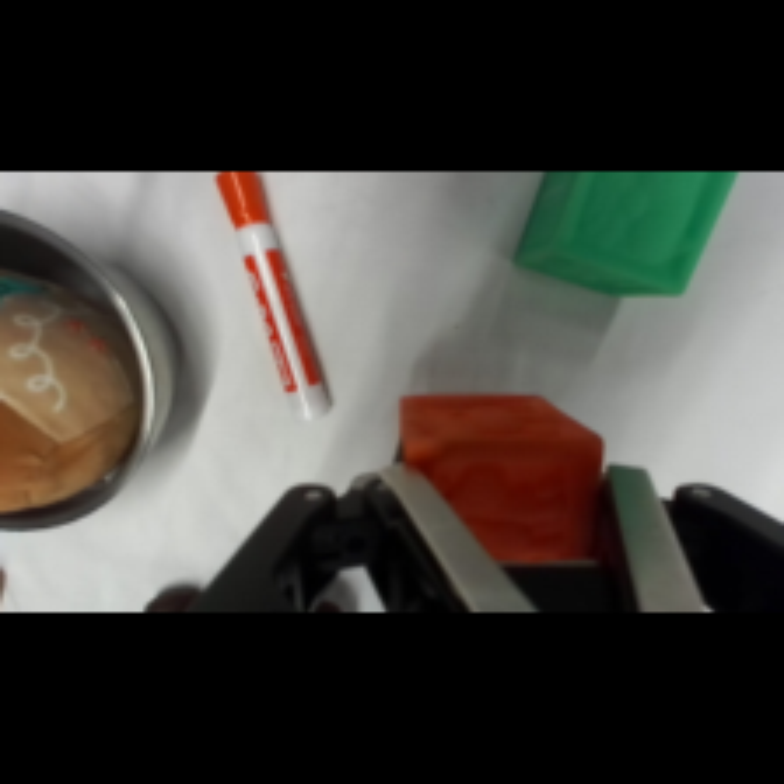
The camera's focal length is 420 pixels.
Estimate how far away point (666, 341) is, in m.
0.218
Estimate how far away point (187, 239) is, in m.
0.206
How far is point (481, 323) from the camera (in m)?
0.216
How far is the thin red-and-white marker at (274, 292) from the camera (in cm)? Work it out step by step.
Physical span ≈ 1.6 cm
Endpoints: (257, 298), (290, 287)
Apparent span = √((290 - 257)² + (298 - 287)²) = 35 px
Distance from the camera = focal length · physical span / apparent span = 420 · 1.6 / 35 = 19.2 cm
